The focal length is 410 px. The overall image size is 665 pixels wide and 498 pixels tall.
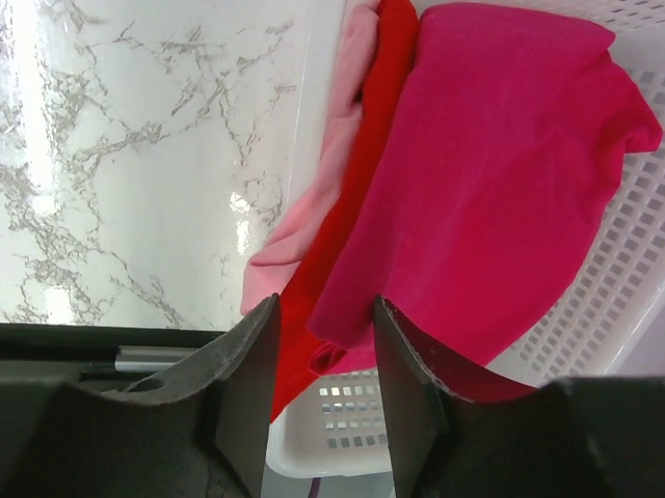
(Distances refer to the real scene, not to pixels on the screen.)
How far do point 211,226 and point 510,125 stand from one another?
0.205m

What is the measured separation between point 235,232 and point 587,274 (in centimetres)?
27.4

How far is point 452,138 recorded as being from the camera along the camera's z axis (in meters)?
0.186

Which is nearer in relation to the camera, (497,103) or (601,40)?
(497,103)

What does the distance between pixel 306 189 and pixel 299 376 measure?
3.32 inches

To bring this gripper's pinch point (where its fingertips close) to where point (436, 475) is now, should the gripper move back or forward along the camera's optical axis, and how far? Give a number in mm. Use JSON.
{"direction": "back", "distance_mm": 82}

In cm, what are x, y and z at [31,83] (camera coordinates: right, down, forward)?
(-16.9, -9.5, 22.8)

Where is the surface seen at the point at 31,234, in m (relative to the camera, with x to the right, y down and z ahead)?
(-0.202, -0.010, 0.271)

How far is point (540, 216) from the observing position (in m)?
0.247

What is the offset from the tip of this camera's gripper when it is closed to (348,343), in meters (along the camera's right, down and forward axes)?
(0.009, 0.017, 0.013)

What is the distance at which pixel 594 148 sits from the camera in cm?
26.1

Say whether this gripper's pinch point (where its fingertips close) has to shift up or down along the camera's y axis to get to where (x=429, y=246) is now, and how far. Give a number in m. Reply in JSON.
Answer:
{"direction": "up", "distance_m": 0.022}

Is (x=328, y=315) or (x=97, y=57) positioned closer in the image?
(x=328, y=315)

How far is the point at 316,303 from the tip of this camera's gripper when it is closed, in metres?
0.012

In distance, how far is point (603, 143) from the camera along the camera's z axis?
261mm

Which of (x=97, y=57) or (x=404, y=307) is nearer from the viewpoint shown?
(x=404, y=307)

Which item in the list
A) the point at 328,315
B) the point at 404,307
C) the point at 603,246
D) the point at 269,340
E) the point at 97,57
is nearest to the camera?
the point at 269,340

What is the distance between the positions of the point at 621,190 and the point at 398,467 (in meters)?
0.288

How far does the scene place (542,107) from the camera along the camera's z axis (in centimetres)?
23.2

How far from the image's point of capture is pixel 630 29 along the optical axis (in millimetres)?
247

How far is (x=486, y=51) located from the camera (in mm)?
196

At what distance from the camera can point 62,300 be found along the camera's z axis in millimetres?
301

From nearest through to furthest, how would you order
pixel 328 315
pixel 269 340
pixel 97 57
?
pixel 269 340 → pixel 328 315 → pixel 97 57

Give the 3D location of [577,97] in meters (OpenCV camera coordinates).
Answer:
(0.150, -0.093, 0.245)

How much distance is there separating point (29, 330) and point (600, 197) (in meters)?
0.424

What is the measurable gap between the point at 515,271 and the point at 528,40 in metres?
0.129

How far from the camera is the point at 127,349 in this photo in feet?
1.113
